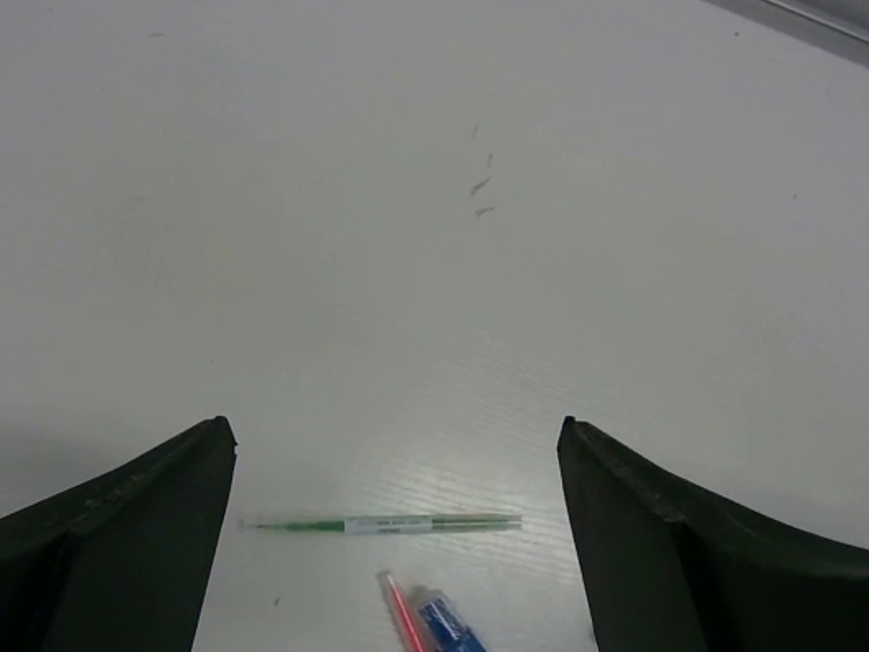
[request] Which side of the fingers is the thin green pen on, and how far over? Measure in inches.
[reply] 0.8 in to the right
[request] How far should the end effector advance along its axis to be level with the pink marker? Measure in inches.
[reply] 1.2 in
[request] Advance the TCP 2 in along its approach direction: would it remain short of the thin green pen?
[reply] yes
